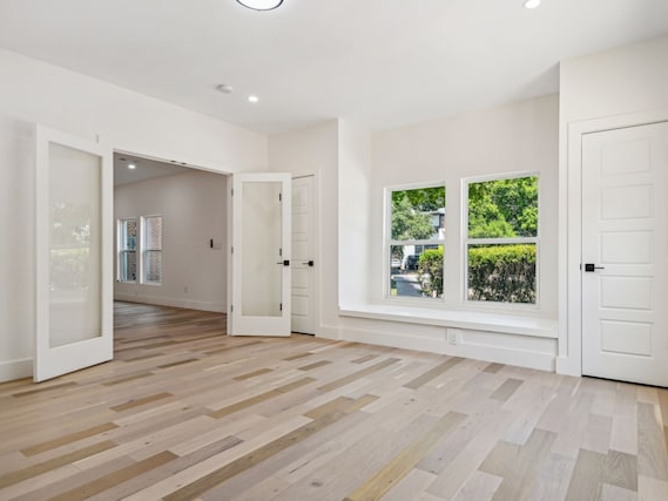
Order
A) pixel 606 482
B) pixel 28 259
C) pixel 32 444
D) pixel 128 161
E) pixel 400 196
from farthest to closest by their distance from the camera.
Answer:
pixel 128 161 > pixel 400 196 > pixel 28 259 > pixel 32 444 > pixel 606 482

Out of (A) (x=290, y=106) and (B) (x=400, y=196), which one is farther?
(B) (x=400, y=196)

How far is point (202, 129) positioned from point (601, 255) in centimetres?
428

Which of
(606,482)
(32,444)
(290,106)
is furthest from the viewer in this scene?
(290,106)

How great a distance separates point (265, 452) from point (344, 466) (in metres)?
0.41

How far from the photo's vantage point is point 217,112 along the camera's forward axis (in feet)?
16.0

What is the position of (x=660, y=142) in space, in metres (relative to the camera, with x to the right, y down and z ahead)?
(2.46, -0.81, 3.12)

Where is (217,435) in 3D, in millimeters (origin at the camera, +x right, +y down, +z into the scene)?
(-630, 1007, 2305)

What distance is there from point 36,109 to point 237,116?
6.59ft

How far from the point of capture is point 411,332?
14.5ft

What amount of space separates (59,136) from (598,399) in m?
4.55

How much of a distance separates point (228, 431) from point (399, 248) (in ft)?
11.8

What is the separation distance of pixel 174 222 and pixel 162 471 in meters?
7.13

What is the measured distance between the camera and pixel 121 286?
956cm

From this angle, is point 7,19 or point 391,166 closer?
point 7,19

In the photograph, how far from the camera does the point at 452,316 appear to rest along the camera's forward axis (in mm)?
4308

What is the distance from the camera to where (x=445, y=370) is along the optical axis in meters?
3.61

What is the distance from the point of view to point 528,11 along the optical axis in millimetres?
2809

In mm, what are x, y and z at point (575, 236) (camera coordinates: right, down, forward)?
(1986, -116, 3414)

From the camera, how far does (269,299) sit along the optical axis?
5.33m

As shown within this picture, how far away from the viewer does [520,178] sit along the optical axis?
4.57 metres

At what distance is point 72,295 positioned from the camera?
3712mm

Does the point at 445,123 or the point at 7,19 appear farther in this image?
the point at 445,123
